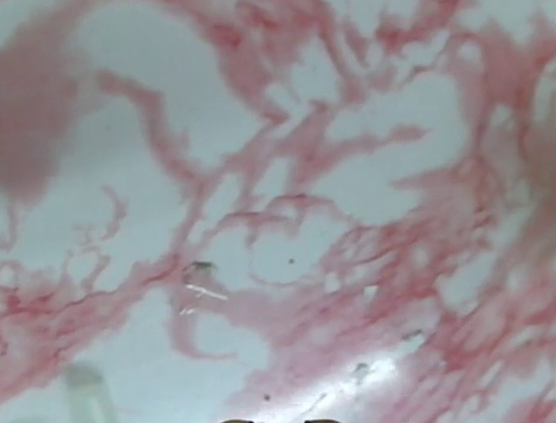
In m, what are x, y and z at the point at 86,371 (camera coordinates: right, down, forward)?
(-0.072, 0.061, 0.173)

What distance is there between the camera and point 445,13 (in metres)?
0.219

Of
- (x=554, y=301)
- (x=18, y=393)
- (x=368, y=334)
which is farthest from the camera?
(x=554, y=301)

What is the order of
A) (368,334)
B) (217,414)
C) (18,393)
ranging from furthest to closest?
(368,334) > (217,414) > (18,393)

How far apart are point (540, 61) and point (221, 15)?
0.594ft

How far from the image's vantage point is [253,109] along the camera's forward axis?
190 millimetres

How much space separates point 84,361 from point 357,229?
4.80 inches

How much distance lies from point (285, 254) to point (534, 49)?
7.17 inches

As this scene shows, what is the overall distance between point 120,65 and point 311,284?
0.371 ft

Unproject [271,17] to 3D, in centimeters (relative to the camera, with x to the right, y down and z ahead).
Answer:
(-0.3, -7.7, 19.0)

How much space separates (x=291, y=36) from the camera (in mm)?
193

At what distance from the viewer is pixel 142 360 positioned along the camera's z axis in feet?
0.592

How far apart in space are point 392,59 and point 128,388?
0.175 m

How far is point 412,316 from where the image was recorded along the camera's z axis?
22.2 cm

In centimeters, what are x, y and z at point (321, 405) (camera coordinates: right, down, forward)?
(1.9, 8.5, 20.8)

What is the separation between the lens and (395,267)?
0.710 ft

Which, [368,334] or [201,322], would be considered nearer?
[201,322]

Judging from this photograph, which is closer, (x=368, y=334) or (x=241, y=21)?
(x=241, y=21)

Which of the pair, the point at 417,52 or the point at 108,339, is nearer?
the point at 108,339

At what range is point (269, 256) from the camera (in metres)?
0.196

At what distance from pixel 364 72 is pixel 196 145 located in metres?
0.078

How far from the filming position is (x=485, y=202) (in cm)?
23.4

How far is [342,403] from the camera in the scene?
8.34 inches
